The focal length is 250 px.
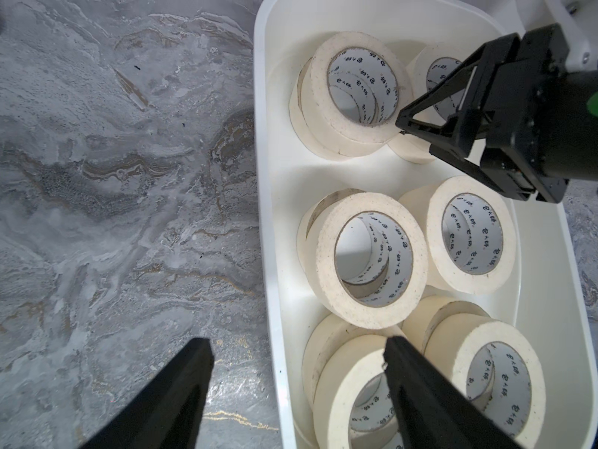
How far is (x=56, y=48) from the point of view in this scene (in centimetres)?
24.4

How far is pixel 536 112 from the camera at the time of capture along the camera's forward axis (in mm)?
137

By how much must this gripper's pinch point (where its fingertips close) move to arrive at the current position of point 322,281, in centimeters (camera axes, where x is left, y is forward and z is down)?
(-2.0, 11.5, -0.2)

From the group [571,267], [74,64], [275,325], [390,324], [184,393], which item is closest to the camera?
[184,393]

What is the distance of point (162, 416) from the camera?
64mm

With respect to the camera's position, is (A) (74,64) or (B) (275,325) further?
(A) (74,64)

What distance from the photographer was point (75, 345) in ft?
0.74

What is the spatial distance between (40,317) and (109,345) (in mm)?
60

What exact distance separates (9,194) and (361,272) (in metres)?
0.35

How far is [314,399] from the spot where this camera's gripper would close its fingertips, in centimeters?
17.4

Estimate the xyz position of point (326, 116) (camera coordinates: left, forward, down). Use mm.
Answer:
(-26, 234, -97)

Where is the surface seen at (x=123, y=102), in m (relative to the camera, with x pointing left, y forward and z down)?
(0.182, 0.254, -0.119)

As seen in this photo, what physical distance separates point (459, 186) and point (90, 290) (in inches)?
14.63

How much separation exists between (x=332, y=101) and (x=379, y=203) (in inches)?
4.01

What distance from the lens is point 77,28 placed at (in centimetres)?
25.0

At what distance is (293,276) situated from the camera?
279 mm

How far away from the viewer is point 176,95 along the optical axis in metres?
0.27

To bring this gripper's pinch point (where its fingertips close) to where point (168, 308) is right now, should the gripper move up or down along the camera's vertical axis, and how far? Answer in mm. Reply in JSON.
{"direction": "down", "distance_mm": 30}

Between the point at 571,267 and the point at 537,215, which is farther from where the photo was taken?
the point at 537,215

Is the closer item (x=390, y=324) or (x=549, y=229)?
(x=390, y=324)

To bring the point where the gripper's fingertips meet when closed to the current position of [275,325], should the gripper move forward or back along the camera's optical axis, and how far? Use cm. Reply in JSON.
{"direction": "forward", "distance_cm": 9.0}

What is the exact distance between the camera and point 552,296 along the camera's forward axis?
283 mm

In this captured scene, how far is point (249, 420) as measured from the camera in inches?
10.04

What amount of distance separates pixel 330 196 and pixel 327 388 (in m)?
0.16

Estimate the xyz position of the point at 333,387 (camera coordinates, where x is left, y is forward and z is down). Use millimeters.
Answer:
(-29, 214, 125)

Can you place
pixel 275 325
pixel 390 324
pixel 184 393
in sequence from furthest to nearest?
1. pixel 390 324
2. pixel 275 325
3. pixel 184 393

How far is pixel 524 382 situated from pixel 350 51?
360mm
